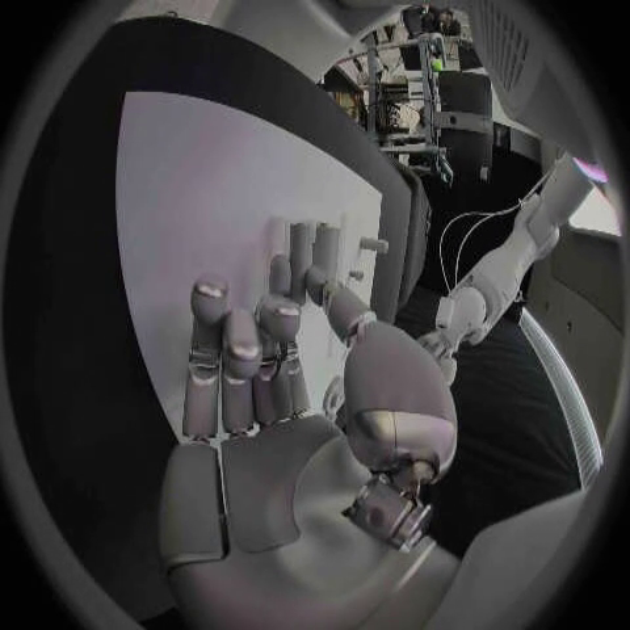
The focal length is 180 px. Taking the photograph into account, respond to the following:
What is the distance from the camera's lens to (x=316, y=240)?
16.5 centimetres

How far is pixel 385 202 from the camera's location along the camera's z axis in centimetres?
35.4

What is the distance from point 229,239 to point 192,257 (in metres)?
0.030

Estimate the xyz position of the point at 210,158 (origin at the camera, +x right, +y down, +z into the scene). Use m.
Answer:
(-0.068, -0.084, 0.090)

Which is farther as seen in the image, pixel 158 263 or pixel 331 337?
pixel 331 337

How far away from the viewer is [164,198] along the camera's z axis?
0.248 feet

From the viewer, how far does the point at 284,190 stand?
145 mm

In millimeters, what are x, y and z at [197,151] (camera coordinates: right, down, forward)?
(-74, -85, 82)

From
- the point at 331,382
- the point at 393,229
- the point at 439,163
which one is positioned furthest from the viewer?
the point at 439,163

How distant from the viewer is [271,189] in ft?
0.440

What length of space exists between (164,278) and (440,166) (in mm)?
1286

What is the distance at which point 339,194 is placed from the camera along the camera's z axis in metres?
0.210

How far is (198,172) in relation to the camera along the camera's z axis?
87 mm

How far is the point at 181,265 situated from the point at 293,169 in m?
0.120

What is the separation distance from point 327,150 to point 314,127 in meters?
0.029

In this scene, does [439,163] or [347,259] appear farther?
[439,163]

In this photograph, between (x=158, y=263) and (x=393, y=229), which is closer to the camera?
(x=158, y=263)

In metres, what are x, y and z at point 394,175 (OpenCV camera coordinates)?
(0.217, -0.291, 0.379)

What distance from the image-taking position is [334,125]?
0.577 ft

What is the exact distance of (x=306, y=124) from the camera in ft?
0.477

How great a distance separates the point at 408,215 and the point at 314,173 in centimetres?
60.3

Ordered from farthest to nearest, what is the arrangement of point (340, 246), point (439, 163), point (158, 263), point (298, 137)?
point (439, 163) → point (340, 246) → point (298, 137) → point (158, 263)

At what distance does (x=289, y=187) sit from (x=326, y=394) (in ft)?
0.894
